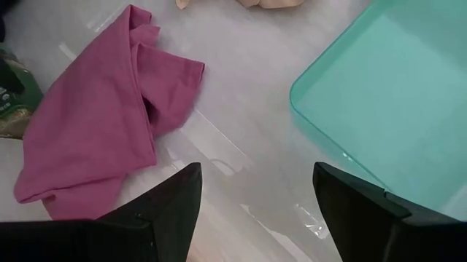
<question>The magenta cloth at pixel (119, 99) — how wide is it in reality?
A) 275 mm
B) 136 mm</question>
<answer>B)</answer>
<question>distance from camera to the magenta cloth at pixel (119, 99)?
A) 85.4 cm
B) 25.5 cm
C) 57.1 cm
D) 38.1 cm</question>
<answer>B)</answer>
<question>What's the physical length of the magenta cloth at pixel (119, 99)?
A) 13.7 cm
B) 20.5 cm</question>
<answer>B)</answer>
